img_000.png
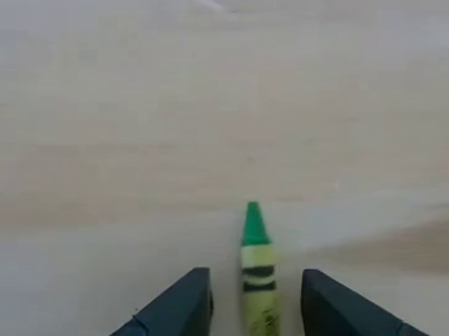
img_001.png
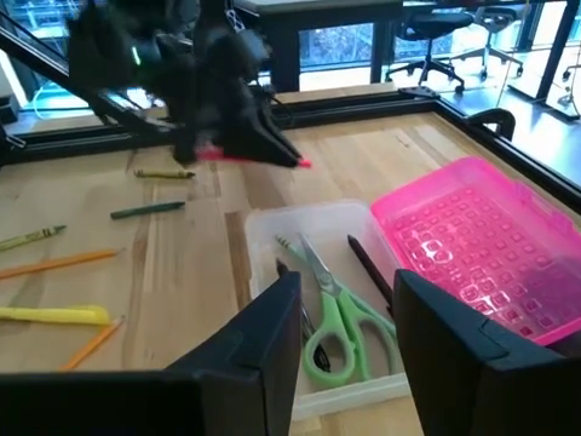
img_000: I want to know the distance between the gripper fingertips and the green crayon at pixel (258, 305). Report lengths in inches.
about 0.6 inches
